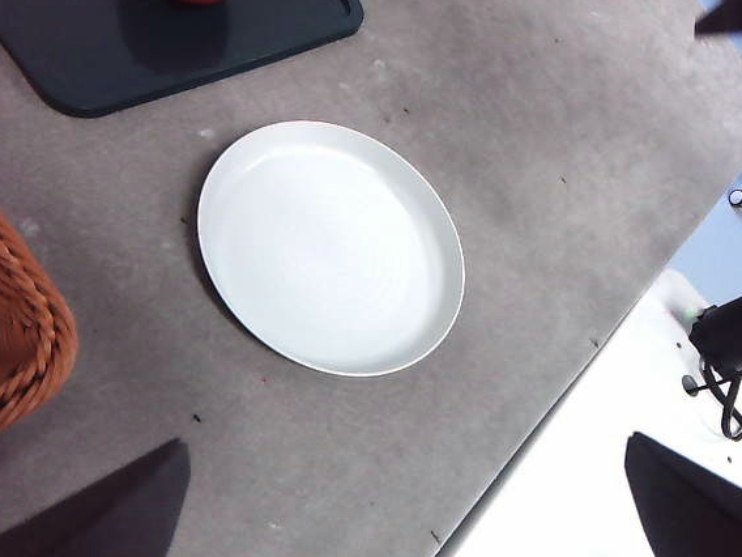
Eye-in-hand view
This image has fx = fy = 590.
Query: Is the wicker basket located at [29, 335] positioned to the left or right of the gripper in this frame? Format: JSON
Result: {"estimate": "left"}
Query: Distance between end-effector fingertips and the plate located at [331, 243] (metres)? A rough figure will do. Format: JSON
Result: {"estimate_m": 0.30}
